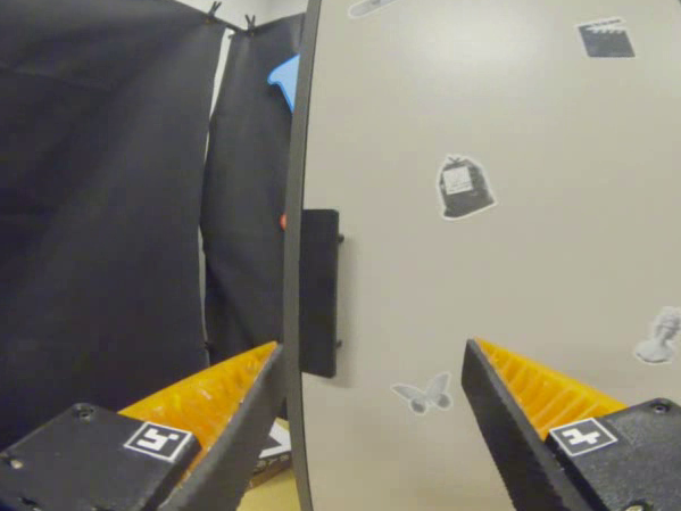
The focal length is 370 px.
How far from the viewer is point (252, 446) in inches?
4.10

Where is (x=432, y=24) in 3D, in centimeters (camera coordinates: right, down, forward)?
(7.8, -22.5, 24.9)

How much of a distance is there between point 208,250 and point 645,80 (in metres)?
1.063

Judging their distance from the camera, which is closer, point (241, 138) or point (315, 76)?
point (315, 76)

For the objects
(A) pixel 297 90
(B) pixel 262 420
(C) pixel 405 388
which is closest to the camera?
(B) pixel 262 420

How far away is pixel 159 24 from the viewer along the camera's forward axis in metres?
0.822

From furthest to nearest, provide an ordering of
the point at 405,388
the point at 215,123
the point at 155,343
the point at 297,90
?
the point at 215,123 → the point at 155,343 → the point at 297,90 → the point at 405,388

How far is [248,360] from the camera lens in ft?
0.455

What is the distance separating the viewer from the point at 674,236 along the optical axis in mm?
168

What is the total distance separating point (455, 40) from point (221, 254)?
35.34 inches

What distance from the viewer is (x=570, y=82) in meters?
0.198

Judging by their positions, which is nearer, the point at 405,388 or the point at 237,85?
the point at 405,388

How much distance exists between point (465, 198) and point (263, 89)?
96.5cm

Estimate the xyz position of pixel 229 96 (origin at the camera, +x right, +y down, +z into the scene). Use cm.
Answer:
(-37.5, -57.2, 104.0)

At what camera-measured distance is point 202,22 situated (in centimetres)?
93.8

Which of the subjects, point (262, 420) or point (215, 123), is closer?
point (262, 420)

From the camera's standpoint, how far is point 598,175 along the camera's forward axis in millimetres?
194

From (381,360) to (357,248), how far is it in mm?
104

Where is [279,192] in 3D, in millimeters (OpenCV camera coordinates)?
(-160, -180, 919)

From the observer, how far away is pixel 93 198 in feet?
2.590

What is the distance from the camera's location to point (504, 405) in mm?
101

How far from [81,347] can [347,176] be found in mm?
908

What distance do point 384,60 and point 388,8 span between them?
7.4cm
